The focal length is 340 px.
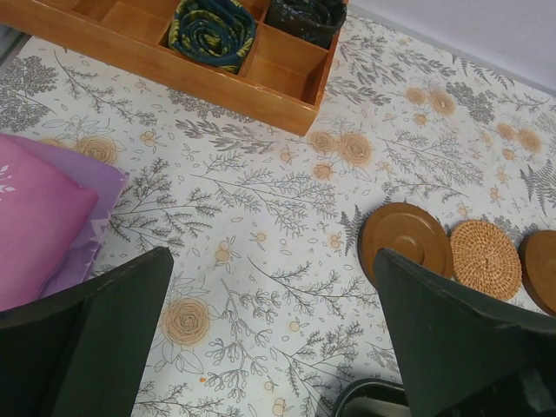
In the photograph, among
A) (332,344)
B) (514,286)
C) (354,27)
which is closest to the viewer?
(332,344)

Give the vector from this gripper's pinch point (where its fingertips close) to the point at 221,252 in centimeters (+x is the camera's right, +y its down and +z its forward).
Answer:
(-5.2, 1.8, 16.8)

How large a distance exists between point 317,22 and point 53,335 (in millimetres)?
413

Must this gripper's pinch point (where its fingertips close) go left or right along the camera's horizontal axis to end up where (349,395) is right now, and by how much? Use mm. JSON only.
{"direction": "right", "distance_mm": 62}

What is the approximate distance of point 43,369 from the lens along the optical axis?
70 mm

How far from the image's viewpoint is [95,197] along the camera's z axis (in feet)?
0.867

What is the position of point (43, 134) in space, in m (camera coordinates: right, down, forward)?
(-0.224, -0.075, 0.315)

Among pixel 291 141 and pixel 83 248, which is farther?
pixel 291 141

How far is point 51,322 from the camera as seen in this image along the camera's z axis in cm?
7.2

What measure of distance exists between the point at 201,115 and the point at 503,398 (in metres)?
0.355

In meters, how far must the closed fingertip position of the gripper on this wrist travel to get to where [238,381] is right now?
0.184

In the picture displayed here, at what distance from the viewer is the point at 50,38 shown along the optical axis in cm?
34.6

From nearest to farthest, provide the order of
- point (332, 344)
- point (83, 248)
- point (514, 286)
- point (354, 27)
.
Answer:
point (83, 248) → point (332, 344) → point (514, 286) → point (354, 27)

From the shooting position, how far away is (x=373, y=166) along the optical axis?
1.310 feet

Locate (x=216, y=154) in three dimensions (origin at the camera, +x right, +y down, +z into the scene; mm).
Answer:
(-66, -62, 353)

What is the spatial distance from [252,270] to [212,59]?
0.206 metres

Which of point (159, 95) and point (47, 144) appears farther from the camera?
point (159, 95)

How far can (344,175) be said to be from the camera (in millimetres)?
384

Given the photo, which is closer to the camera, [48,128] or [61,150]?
[61,150]

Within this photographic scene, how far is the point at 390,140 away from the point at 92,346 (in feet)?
1.317

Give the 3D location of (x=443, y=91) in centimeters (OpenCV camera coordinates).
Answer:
(23.3, -17.3, 47.8)

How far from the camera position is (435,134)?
44.4 cm

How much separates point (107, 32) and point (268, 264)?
0.883 ft

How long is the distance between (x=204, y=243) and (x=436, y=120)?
1.145 ft

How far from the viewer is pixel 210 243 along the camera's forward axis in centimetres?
31.8

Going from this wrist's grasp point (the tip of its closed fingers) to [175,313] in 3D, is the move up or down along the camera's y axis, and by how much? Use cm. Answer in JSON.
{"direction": "down", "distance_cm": 6.7}

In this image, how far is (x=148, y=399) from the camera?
0.860ft
